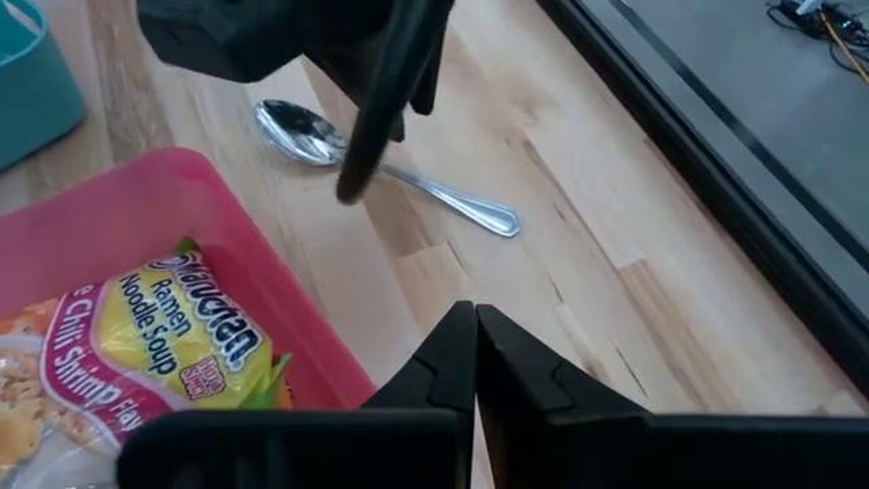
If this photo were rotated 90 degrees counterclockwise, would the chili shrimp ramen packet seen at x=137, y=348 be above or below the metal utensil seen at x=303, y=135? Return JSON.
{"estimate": "below"}
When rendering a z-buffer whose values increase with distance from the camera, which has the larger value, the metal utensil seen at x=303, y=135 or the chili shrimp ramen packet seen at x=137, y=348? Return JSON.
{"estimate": "the metal utensil"}
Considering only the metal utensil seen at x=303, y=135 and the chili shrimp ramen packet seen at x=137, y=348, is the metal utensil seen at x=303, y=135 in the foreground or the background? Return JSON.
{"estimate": "the background"}
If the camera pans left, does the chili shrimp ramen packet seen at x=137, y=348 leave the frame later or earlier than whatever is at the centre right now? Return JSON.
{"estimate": "later"}
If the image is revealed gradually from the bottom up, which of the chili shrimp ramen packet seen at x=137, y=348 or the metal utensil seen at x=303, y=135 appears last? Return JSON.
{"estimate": "the metal utensil"}
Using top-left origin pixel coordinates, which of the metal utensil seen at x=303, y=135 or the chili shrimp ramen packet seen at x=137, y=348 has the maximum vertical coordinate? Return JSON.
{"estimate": "the chili shrimp ramen packet"}
